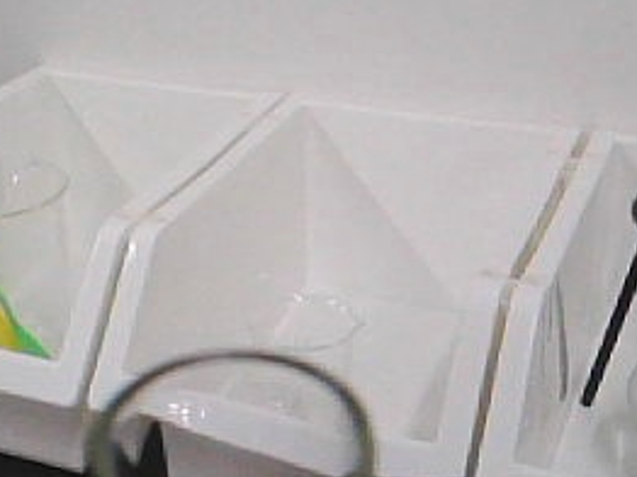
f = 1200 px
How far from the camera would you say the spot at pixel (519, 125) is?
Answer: Depth: 0.621m.
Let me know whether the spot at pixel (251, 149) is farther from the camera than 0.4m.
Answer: yes
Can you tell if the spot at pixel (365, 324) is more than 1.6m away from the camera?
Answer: no
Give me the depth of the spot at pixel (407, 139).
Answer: Looks like 0.633m.
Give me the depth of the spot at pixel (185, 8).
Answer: That's 0.657m.
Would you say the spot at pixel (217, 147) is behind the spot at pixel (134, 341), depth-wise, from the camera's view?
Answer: yes
